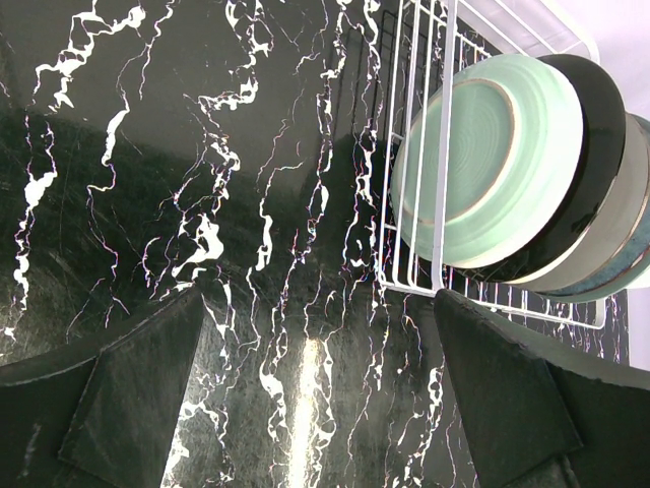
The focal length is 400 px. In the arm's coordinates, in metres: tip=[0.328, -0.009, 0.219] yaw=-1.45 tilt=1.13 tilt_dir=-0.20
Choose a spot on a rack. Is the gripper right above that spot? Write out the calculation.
Rack: at (444, 153)
Spot straight below the gripper: (180, 305)
Gap right in the picture ≈ 0.183 m
Gap up in the picture ≈ 0.134 m
Picture right, in the arm's axes = (cos(yaw), sin(yaw)) = (cos(-1.45), sin(-1.45)) = (0.121, -0.993)
Picture up, in the arm's axes = (-sin(yaw), cos(yaw)) = (0.993, 0.121)
Move = gap right · picture right + gap up · picture up = 0.183 · (0.121, -0.993) + 0.134 · (0.993, 0.121) = (0.155, -0.166) m
New position = tip + move = (0.328, -0.009) + (0.155, -0.166) = (0.483, -0.175) m
Length of the move = √(0.155² + (-0.166)²) = 0.227 m
Lined up (within 0.02 m)? 0.227 ≥ 0.02, so no
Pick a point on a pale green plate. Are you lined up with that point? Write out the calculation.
Pale green plate: at (478, 173)
Spot straight below the gripper: (180, 305)
Gap right in the picture ≈ 0.197 m
Gap up in the picture ≈ 0.111 m
Picture right, in the arm's axes = (cos(yaw), sin(yaw)) = (cos(-1.45), sin(-1.45)) = (0.121, -0.993)
Picture up, in the arm's axes = (-sin(yaw), cos(yaw)) = (0.993, 0.121)
Move = gap right · picture right + gap up · picture up = 0.197 · (0.121, -0.993) + 0.111 · (0.993, 0.121) = (0.134, -0.182) m
New position = tip + move = (0.328, -0.009) + (0.134, -0.182) = (0.462, -0.191) m
Length of the move = √(0.134² + (-0.182)²) = 0.226 m
Lined up (within 0.02 m)? 0.226 ≥ 0.02, so no
